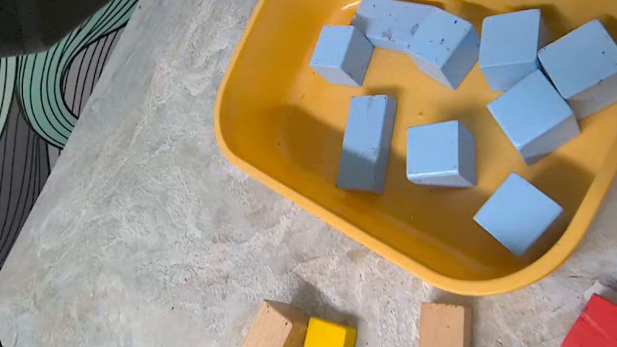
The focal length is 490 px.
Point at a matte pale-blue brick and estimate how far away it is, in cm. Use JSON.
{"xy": [442, 153], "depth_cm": 27.0}
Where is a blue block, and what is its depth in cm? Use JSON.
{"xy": [519, 213], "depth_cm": 23.7}
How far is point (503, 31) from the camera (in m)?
0.267
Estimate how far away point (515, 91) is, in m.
0.251
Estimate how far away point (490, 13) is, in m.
0.300
